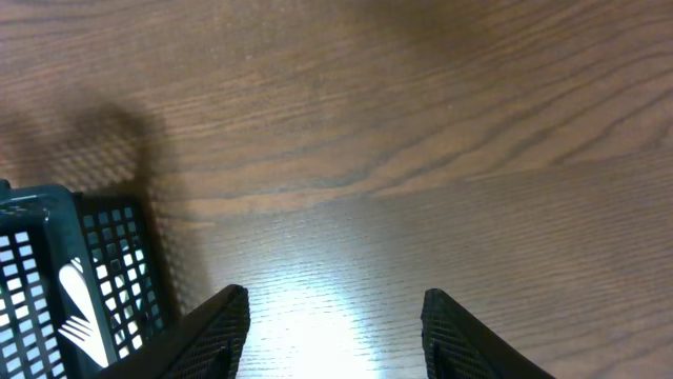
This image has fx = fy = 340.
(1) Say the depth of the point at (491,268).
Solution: That's 27.7 centimetres.
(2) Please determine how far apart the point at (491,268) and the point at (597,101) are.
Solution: Approximately 15.2 centimetres.
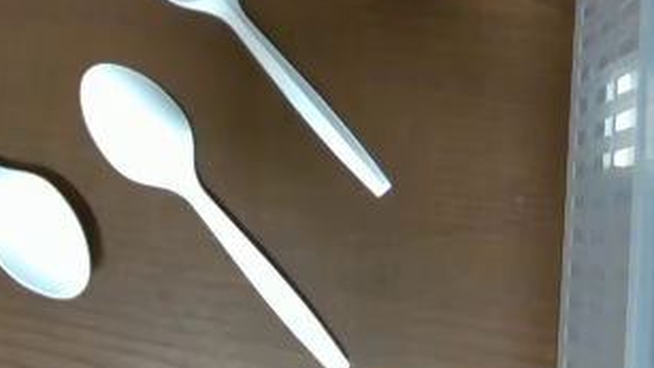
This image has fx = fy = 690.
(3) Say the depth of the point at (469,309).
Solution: That's 29.8 centimetres.
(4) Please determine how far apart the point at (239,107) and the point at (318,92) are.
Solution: Approximately 3.5 centimetres.
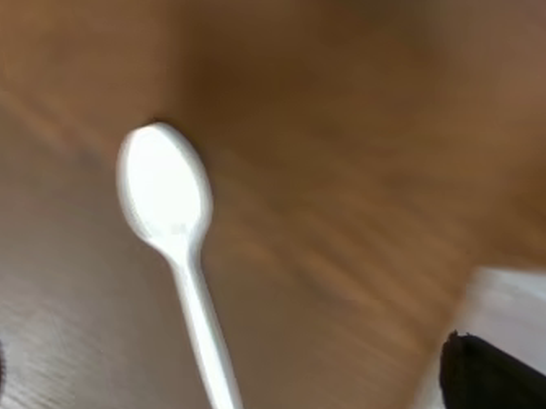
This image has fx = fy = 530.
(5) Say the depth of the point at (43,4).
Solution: That's 24.9 centimetres.
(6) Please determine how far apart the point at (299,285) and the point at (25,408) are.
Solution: Approximately 15.0 centimetres.
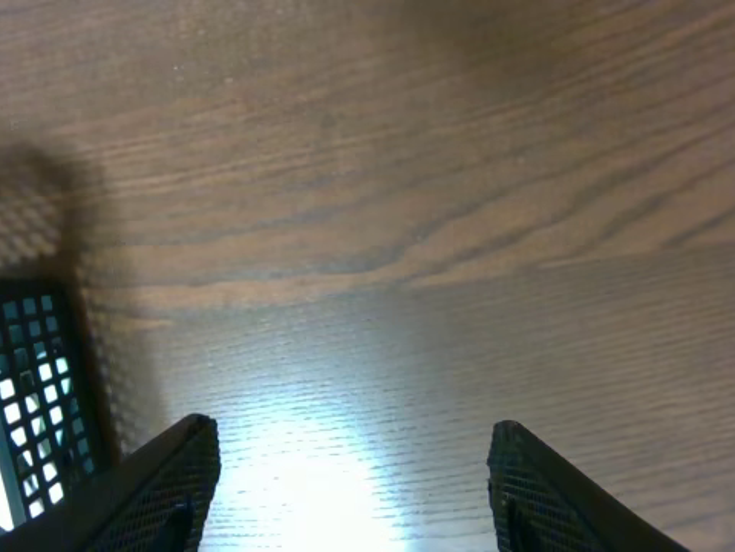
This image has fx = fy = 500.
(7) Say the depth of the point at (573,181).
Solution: That's 27.3 centimetres.
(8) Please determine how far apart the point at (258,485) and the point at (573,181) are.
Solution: Approximately 25.5 centimetres.
